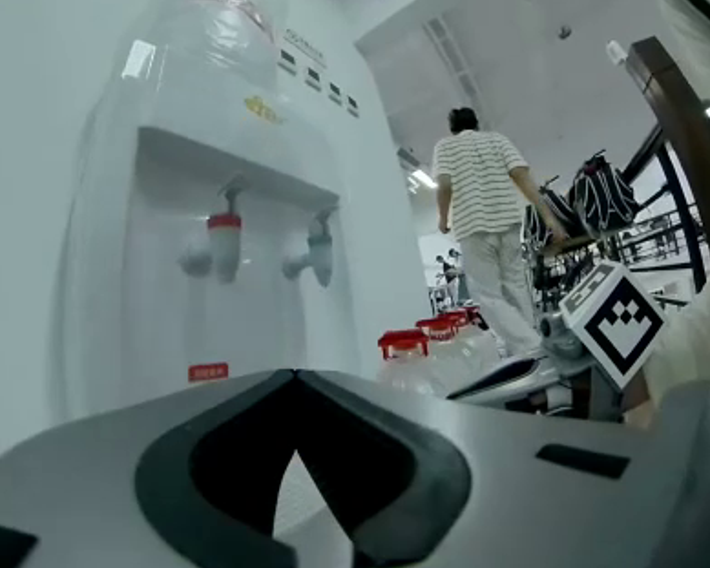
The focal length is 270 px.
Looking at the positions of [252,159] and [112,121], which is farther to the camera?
[252,159]

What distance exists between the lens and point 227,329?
219mm

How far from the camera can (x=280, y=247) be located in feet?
0.931

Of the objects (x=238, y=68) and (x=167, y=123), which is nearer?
(x=167, y=123)

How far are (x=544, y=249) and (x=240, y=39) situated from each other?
6.908 feet

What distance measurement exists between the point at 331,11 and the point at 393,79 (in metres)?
2.258

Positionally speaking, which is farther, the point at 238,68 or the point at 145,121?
the point at 238,68

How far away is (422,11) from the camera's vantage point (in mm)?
1206

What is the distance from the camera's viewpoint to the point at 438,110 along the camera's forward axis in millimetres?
3971

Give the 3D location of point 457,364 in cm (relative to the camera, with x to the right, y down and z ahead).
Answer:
(26.4, 21.0, 71.5)

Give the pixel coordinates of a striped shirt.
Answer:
[488, 223]

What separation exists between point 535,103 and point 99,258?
20.620ft

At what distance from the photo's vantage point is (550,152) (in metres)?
5.108

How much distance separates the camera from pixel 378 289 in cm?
97.2

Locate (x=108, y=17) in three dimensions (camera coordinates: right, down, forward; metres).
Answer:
(-0.514, -0.561, 0.266)

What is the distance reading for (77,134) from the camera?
263mm

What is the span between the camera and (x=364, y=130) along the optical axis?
116.1cm

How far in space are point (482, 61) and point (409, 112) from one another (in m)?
1.358
